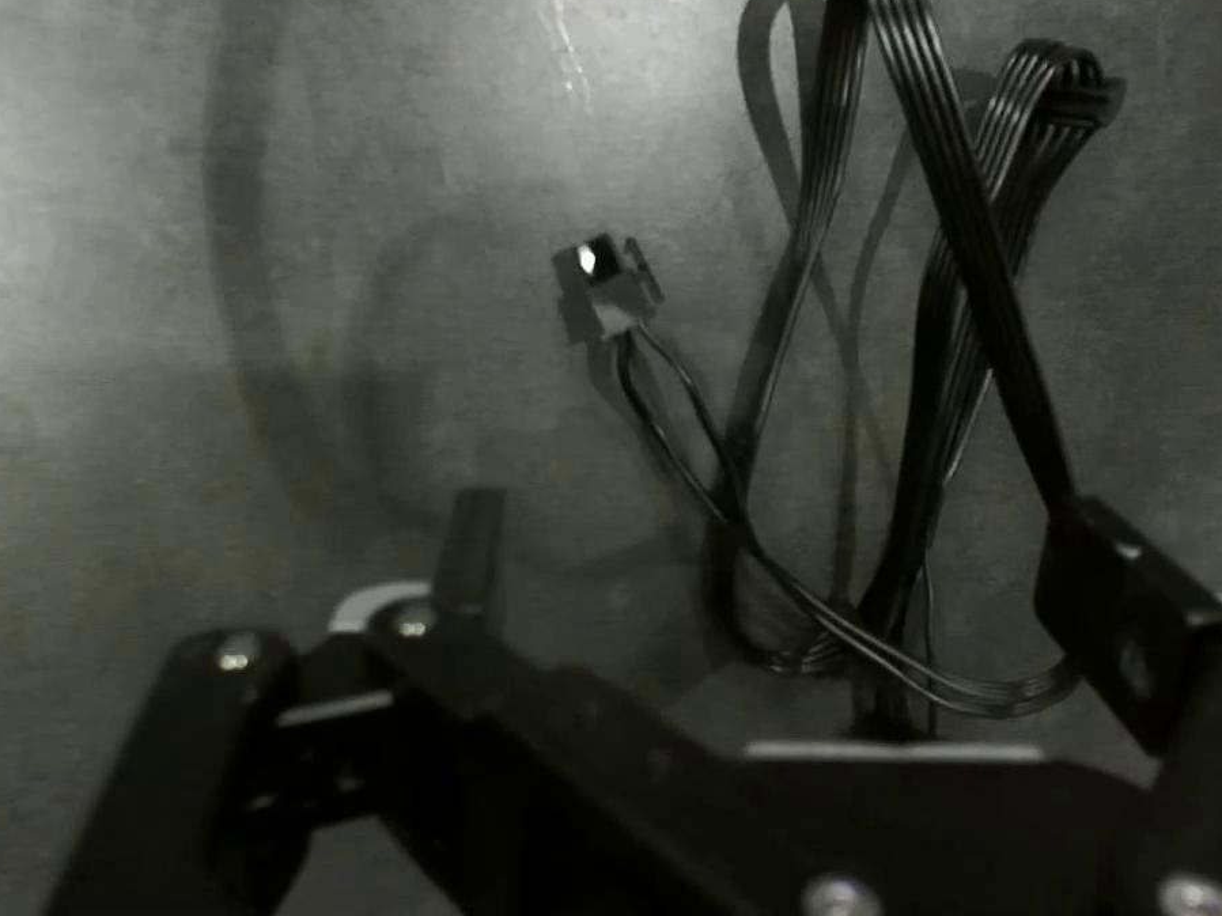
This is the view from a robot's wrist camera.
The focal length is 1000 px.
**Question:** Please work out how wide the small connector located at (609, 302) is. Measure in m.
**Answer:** 0.021 metres

